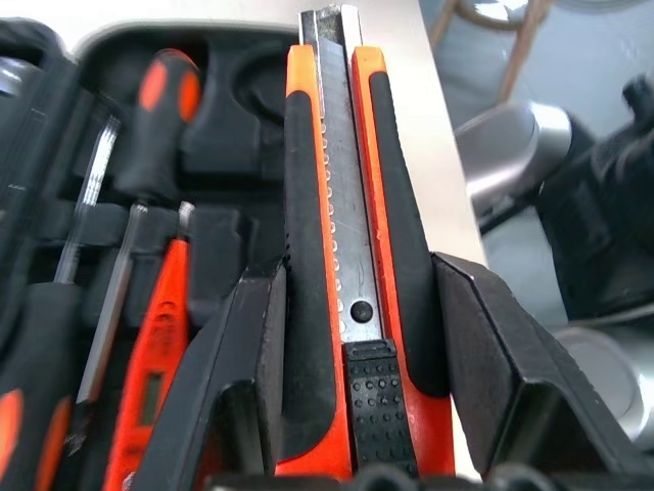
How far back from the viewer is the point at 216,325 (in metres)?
0.07

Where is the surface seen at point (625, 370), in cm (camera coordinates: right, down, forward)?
(20.8, 8.7, 27.8)

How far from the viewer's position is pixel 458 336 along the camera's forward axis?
0.08 metres

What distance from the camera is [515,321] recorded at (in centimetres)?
6.6

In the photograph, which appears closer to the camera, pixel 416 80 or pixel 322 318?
pixel 322 318

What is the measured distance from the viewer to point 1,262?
0.15m

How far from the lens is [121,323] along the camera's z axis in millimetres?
150

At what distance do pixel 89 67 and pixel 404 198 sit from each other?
17.4cm

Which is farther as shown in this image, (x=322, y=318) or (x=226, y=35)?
(x=226, y=35)

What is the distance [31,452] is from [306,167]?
12.1 cm

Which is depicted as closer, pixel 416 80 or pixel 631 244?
pixel 416 80

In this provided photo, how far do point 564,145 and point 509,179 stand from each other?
0.06 metres

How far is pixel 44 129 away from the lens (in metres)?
0.17

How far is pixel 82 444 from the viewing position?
0.438 ft

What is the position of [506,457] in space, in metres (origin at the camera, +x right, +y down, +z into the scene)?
(0.029, 0.034, 0.064)

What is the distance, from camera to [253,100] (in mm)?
188

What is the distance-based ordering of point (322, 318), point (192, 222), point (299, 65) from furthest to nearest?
point (192, 222)
point (299, 65)
point (322, 318)

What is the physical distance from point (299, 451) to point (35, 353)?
110mm

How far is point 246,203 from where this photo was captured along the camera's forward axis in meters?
0.18

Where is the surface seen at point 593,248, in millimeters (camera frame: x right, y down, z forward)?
(212, 1, 319)

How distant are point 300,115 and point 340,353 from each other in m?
0.07

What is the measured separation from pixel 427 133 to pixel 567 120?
248 mm

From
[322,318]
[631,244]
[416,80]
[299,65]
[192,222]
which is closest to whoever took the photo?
[322,318]
